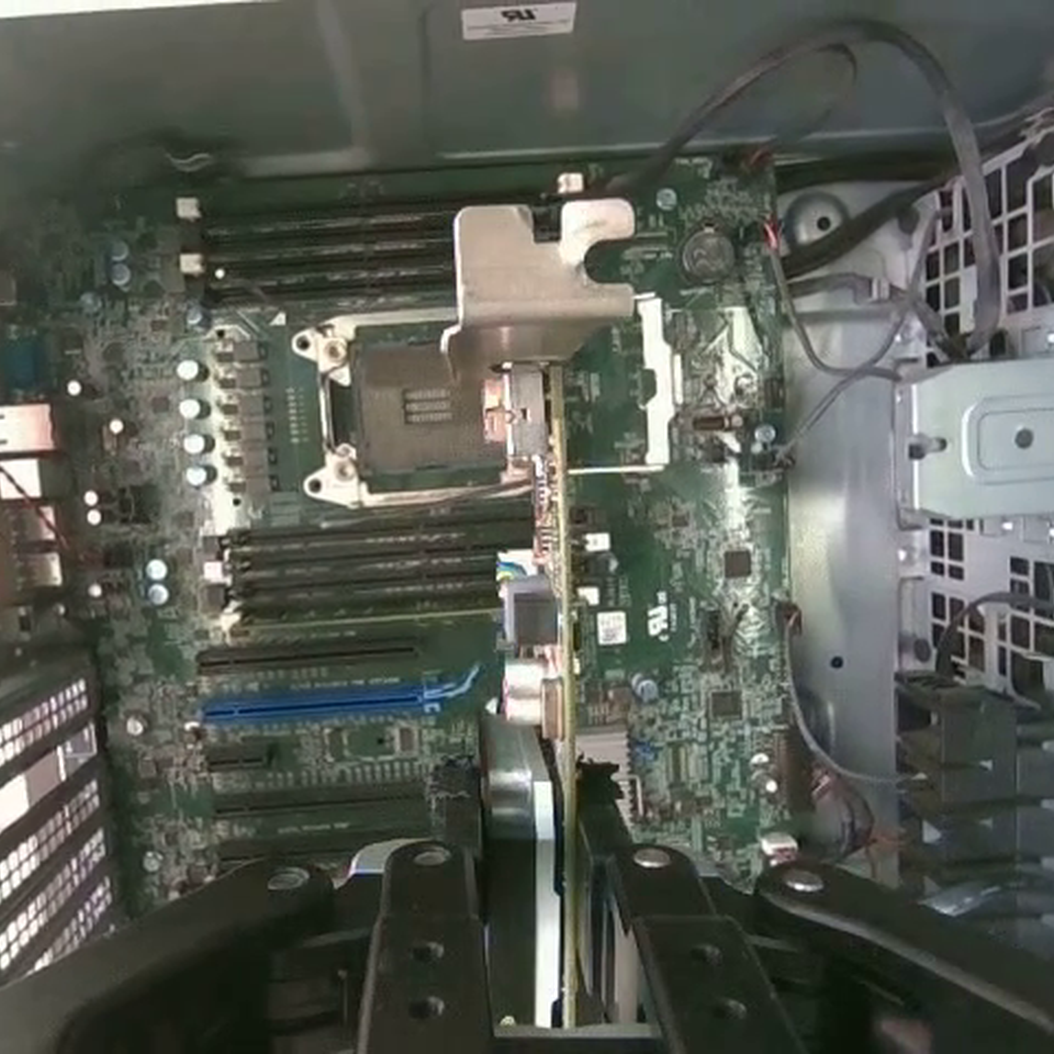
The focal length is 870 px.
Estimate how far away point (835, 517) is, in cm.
37.0
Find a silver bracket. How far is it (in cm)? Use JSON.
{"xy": [998, 438], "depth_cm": 27.1}
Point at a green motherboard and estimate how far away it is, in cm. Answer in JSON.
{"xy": [299, 648], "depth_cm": 34.5}
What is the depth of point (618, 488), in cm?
35.0
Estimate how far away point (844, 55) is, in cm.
25.2
